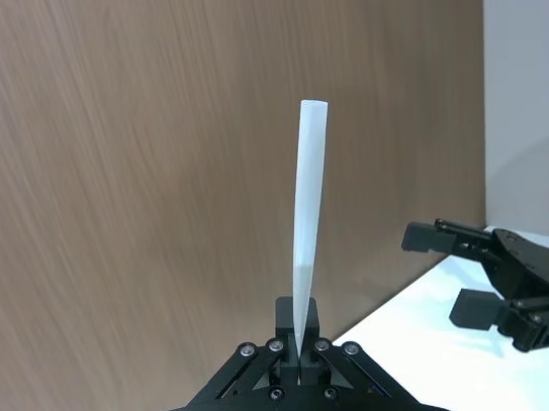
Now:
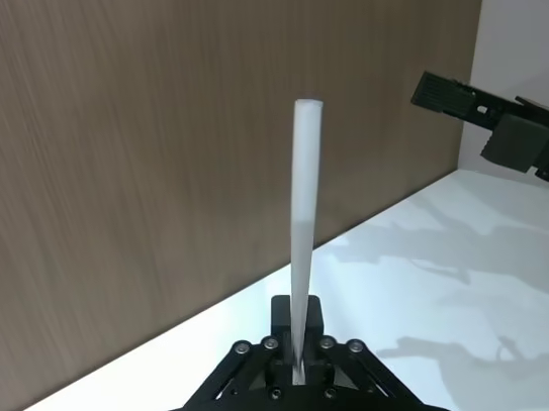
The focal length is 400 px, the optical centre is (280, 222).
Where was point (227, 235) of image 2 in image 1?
[266, 329]
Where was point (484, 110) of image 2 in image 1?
[466, 246]
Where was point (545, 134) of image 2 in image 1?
[498, 302]
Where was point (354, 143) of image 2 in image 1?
[376, 226]
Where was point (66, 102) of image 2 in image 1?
[123, 246]
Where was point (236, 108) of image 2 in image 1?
[263, 220]
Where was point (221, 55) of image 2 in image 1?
[246, 180]
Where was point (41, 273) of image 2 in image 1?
[108, 387]
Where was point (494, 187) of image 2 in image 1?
hidden
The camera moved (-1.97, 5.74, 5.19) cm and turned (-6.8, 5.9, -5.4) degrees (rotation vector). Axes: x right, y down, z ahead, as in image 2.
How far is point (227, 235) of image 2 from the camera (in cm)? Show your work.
Same point in image 1: (266, 329)
Lens distortion: small
Without the rotation = (266, 329) rotated by (6.8, -5.9, 5.4) degrees = (218, 277)
Shift in y = 277 − 235 = 42 px
Pixels from centre = 277 − 222 = 55 px
Depth = (focal length × move down − pixels from centre × move ahead) ÷ shift = (400 × 5.74 − 55 × 5.19) ÷ 42 = (2296 − 285.45) ÷ 42 = 2010.55 ÷ 42 = 47.9 cm
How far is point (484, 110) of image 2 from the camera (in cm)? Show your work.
Same point in image 1: (466, 246)
Lens distortion: small
Without the rotation = (466, 246) rotated by (6.8, -5.9, 5.4) degrees = (417, 213)
Shift in y = 213 − 110 = 103 px
Pixels from centre = 213 − 222 = -9 px
Depth = (focal length × move down − pixels from centre × move ahead) ÷ shift = (400 × 5.74 − (-9) × 5.19) ÷ 103 = (2296 − (-46.71)) ÷ 103 = 2342.71 ÷ 103 = 22.7 cm
